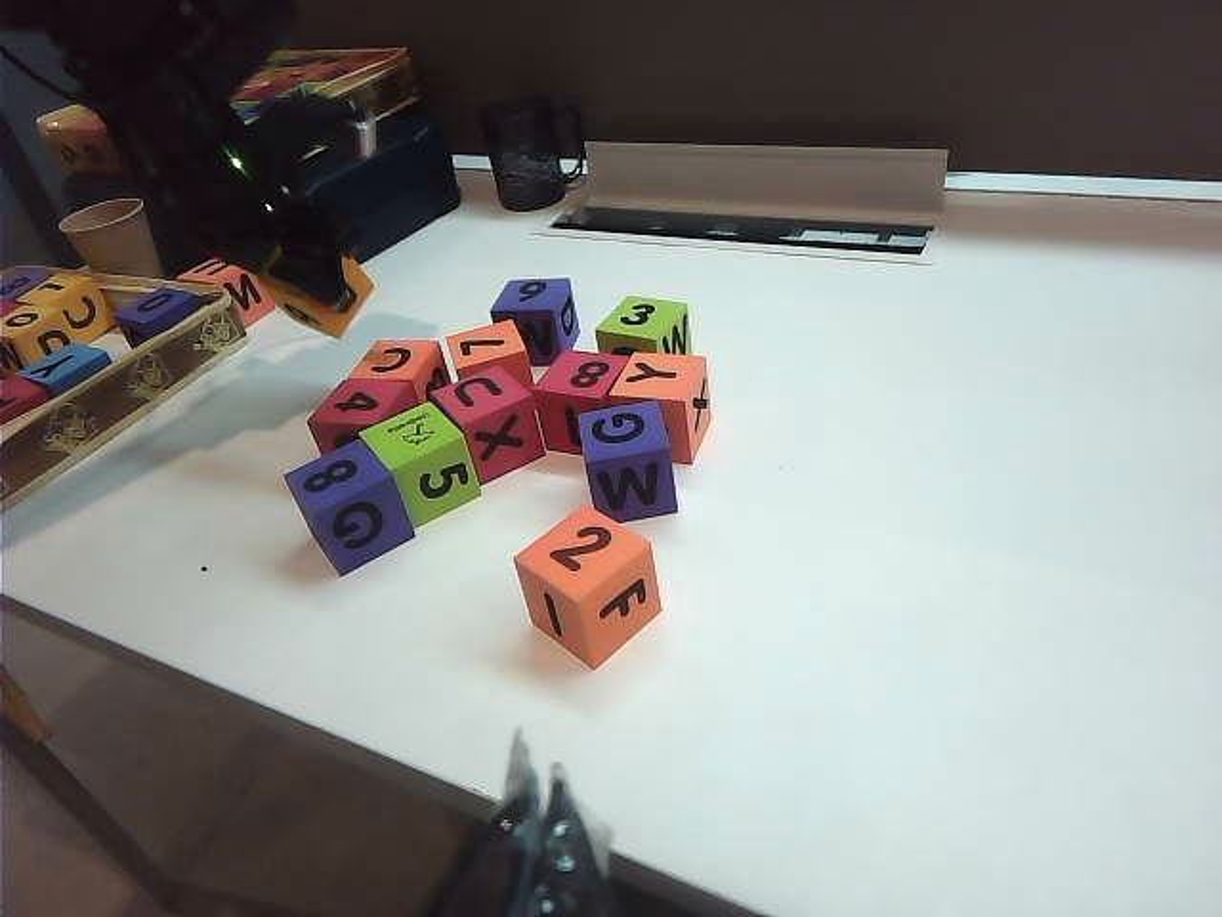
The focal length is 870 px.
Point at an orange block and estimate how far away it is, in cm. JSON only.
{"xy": [589, 585], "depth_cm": 41.5}
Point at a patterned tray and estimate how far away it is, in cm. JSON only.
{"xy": [115, 390], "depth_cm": 68.0}
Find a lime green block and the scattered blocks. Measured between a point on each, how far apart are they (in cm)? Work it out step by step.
Lime green block: pixel (644, 327), depth ≈ 60.5 cm
Scattered blocks: pixel (506, 411), depth ≈ 55.3 cm
Gap in the image plane ≈ 10.8 cm
Depth gap = 60.5 − 55.3 = 5.2 cm
Distance = √(gap in the image plane² + depth gap²) = √(10.8² + 5.2²) = 12.0 cm
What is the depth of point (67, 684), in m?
1.54
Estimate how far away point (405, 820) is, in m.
1.25
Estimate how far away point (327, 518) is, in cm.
49.6
